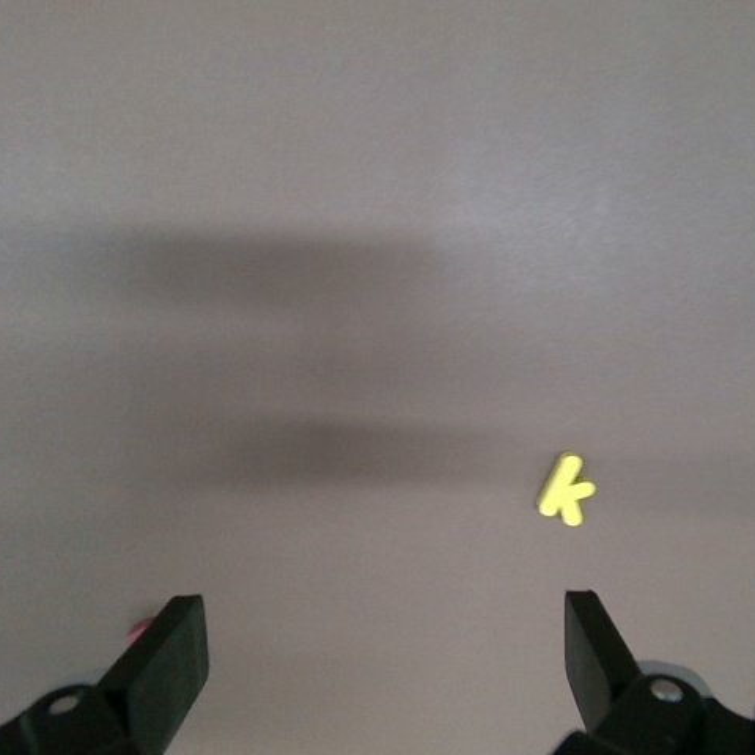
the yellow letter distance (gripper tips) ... 155 millimetres
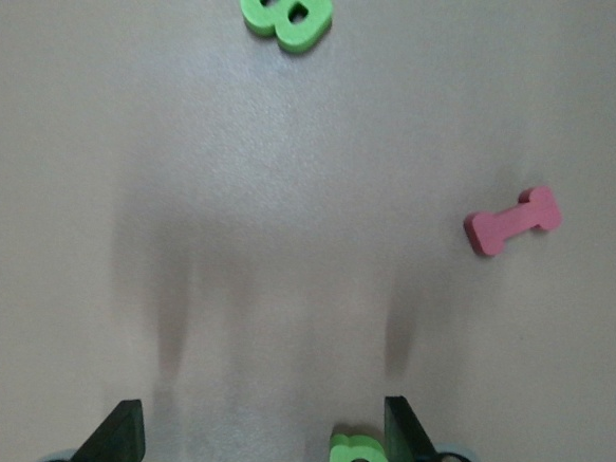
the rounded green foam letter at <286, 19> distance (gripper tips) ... 147 millimetres
